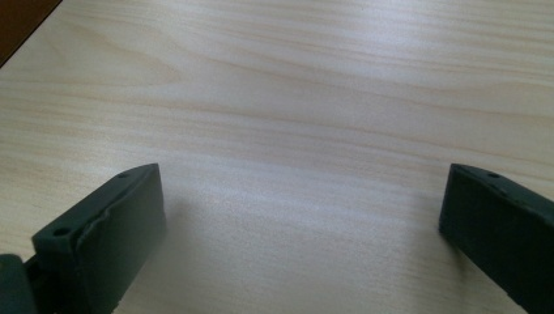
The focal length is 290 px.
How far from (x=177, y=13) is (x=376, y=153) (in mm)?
120

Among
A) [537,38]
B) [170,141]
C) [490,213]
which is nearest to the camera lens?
[490,213]

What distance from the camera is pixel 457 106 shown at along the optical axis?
0.119 m

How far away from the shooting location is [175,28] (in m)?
0.140

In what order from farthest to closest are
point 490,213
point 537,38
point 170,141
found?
point 537,38
point 170,141
point 490,213

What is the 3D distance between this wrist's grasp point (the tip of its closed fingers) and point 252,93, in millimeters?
40

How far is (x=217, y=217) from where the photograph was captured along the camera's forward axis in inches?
3.88

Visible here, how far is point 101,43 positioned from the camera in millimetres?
135

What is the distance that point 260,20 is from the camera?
0.466 ft

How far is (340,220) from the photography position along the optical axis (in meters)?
0.098

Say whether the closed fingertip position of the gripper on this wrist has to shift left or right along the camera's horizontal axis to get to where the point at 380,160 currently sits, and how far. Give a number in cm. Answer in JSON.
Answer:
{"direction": "right", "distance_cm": 3.1}

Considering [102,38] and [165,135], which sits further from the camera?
[102,38]

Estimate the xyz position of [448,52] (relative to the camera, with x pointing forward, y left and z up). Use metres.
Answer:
(0.132, -0.081, 0.049)

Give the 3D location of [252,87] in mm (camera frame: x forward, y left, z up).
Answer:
(124, 10, 30)

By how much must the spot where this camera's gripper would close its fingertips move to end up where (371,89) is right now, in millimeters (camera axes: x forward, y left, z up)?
(11, -32, 36)

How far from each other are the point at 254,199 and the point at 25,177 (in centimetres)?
8.6

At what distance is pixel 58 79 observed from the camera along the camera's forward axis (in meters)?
0.126

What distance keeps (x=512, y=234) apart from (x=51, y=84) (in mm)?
171

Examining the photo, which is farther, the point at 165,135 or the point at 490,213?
the point at 165,135

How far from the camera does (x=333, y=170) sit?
10.6 cm

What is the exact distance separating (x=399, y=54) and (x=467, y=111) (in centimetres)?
3.9

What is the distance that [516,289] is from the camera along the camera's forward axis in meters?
0.062

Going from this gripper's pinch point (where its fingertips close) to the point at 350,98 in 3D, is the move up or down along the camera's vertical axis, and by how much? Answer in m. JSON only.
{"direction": "up", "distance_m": 0.031}

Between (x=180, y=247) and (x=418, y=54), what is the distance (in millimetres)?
131

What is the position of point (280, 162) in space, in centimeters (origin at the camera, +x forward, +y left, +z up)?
(10.8, -0.1, -0.2)

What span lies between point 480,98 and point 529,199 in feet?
0.247
